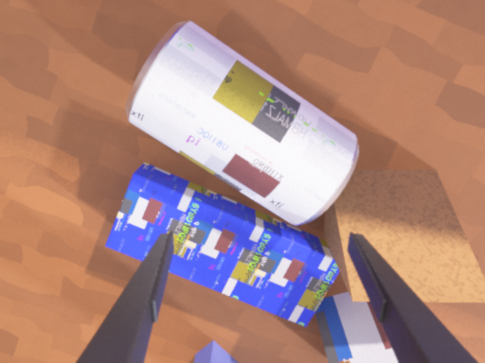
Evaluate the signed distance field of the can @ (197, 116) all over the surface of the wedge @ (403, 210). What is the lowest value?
Roughly 0.7 cm
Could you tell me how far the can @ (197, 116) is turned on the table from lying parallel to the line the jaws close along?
Roughly 33 degrees
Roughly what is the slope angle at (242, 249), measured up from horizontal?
Roughly 0 degrees
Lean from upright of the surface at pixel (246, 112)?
Roughly 69 degrees
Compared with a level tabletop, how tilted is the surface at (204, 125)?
Roughly 10 degrees
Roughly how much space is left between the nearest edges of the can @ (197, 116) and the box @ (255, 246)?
Roughly 1.4 cm
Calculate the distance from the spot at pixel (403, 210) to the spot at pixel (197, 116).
Roughly 14.3 cm
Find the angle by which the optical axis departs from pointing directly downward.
Roughly 17 degrees
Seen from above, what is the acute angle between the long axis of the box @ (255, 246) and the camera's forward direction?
Roughly 68 degrees
